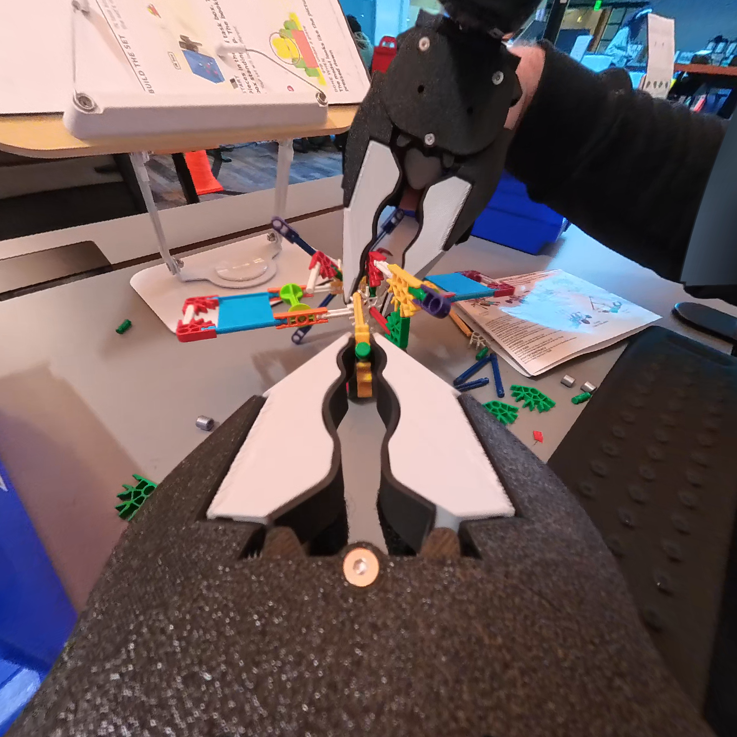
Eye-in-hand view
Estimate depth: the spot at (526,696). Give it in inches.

1.5 inches

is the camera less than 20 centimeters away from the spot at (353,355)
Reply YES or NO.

YES

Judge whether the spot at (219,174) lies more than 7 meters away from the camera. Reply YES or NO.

NO

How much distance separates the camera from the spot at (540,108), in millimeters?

227 millimeters

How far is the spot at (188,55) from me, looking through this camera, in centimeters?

25.7 centimeters

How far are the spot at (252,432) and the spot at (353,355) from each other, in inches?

2.2 inches

